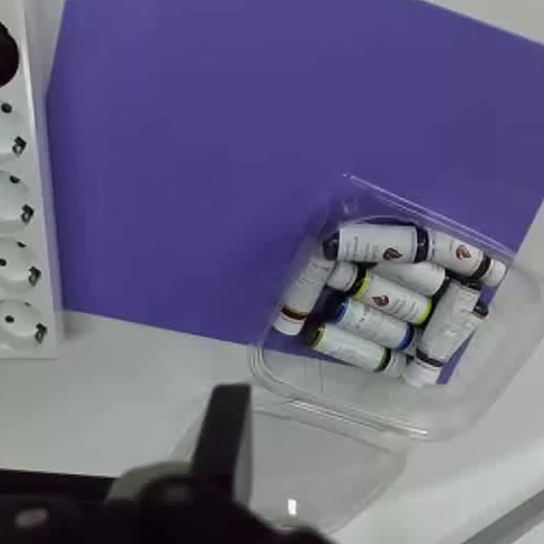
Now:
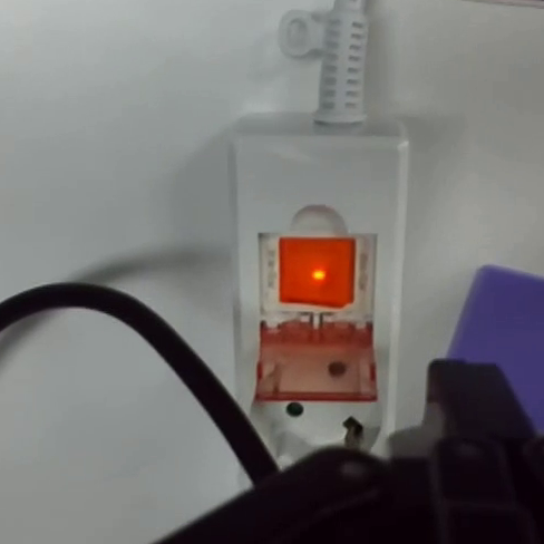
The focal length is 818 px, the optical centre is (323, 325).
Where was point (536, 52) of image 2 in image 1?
out of view
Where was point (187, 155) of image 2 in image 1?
out of view
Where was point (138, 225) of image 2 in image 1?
out of view
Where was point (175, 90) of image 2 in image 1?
out of view
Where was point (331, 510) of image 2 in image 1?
on the gripper
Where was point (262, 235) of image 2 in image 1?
out of view
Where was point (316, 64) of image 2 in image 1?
out of view
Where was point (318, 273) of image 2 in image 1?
out of view
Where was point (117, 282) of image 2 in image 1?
out of view
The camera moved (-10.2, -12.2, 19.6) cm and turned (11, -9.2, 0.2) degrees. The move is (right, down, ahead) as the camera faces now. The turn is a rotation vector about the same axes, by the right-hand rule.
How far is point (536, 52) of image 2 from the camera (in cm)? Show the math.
Same point in image 1: out of view, so can't triangulate
Depth by eye ≈ 24.7 cm
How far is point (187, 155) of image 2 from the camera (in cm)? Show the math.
Same point in image 1: out of view, so can't triangulate
Depth by eye ≈ 25.7 cm
